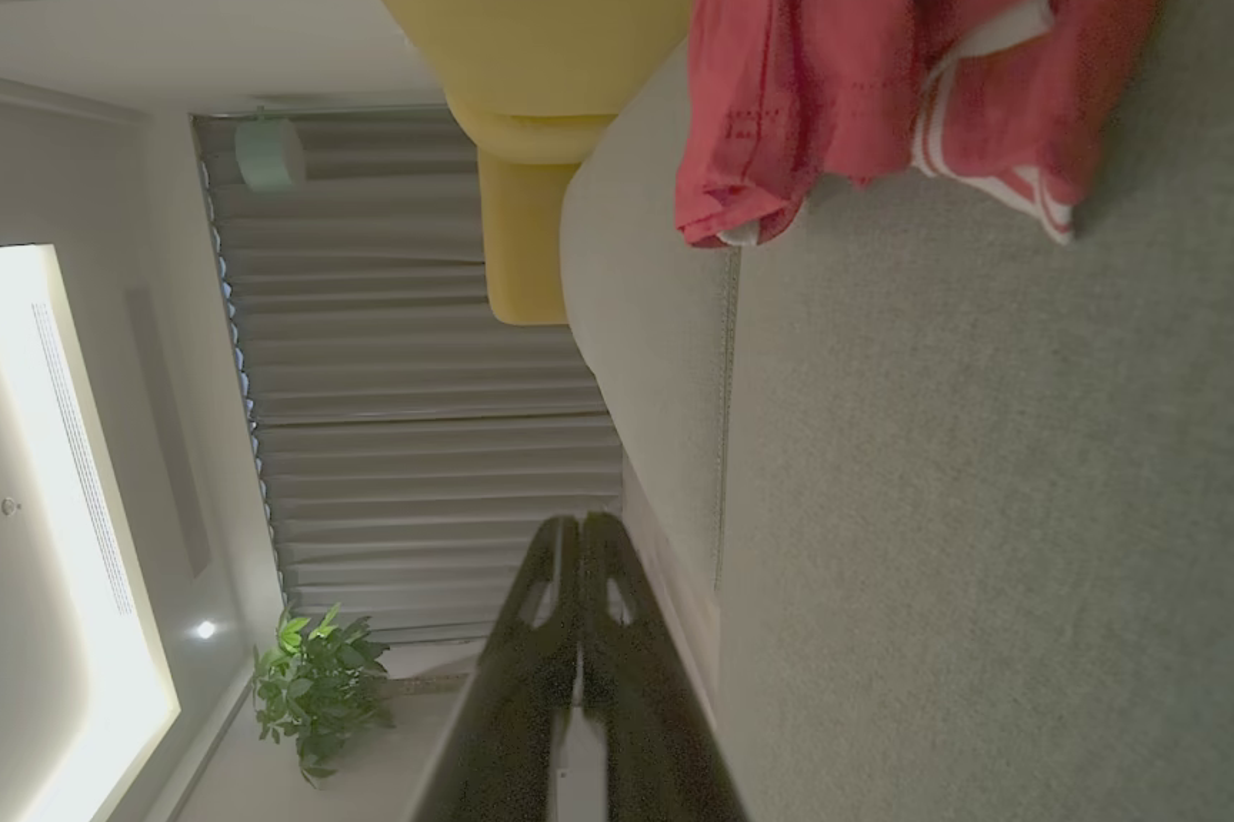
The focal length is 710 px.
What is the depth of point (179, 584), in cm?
363.7
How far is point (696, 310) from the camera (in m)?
0.607
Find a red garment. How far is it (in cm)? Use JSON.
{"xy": [861, 79], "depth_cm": 14.0}
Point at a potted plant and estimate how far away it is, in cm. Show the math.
Location: (322, 671)
Edge pixels: (256, 704), (381, 685)
Apparent size = sqrt((381 - 256)^2 + (704 - 685)^2) = 126 px
Actual size ≈ 59.3 cm
Depth = focal length * actual size / apparent size = 710 * 59.3 / 126 = 334.2 cm
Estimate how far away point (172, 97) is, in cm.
281.6
